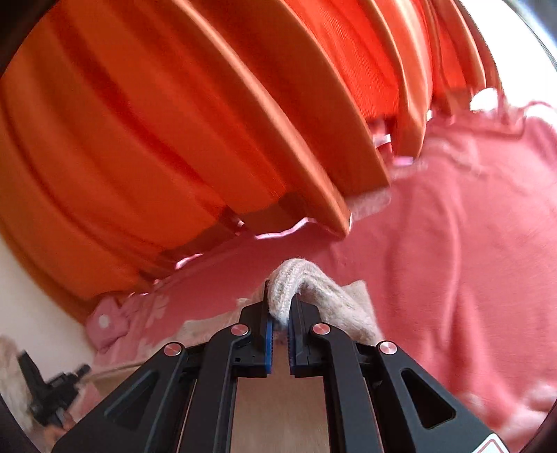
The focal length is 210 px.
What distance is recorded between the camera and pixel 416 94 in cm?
30.8

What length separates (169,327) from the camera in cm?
38.6

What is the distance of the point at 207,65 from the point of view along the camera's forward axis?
0.224 m

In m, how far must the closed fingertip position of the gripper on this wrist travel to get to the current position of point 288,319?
0.035

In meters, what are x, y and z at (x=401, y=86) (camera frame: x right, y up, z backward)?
(0.238, 0.284, -0.294)

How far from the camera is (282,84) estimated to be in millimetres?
274

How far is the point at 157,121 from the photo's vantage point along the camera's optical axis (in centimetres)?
29.7

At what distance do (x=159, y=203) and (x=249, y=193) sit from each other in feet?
0.676

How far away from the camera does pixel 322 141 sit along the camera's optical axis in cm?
33.0

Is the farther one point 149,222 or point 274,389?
point 149,222

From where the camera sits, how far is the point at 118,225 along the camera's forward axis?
415 mm

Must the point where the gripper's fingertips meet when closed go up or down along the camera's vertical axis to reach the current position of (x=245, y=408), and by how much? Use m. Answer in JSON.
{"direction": "down", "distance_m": 0.176}

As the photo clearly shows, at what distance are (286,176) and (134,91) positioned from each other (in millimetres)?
322

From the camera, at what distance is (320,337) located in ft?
0.250

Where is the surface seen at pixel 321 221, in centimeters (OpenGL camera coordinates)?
(7.1, 1.8, -36.2)

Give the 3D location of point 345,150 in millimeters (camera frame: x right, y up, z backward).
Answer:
(112, 139, -336)

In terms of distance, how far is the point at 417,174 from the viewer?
12.95 inches

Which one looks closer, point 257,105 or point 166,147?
point 257,105

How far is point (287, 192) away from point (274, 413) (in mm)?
341

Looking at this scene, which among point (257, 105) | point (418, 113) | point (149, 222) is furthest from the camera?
point (149, 222)

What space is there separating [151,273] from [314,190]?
520mm

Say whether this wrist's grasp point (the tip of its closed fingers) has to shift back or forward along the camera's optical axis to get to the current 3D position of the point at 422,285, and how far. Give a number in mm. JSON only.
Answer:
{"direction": "forward", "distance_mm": 69}

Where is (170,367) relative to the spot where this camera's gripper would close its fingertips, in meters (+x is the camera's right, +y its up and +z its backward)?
(-0.039, -0.011, 0.073)

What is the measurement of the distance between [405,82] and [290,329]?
45.5cm

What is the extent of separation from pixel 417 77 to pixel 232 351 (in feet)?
1.722

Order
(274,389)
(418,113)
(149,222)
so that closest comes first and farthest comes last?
(274,389) < (418,113) < (149,222)

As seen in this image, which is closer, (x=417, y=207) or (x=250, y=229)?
(x=417, y=207)
